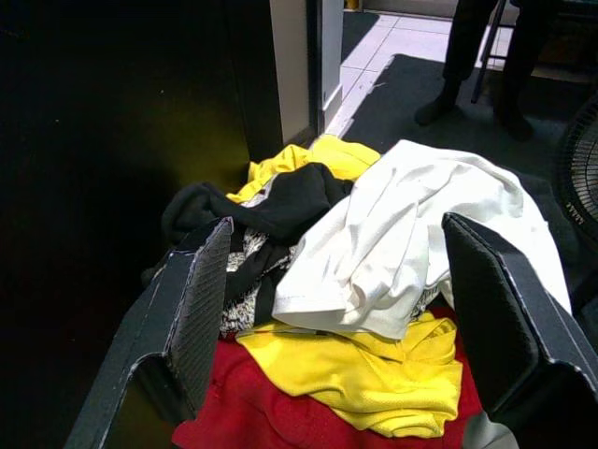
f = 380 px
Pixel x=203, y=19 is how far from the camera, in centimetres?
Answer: about 33 cm
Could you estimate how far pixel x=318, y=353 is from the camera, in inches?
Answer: about 12 in
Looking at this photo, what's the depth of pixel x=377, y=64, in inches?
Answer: about 66 in
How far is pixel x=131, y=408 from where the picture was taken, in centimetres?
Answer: about 6 cm
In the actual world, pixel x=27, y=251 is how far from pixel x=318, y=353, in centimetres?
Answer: about 21 cm
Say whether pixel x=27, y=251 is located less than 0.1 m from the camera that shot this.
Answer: no
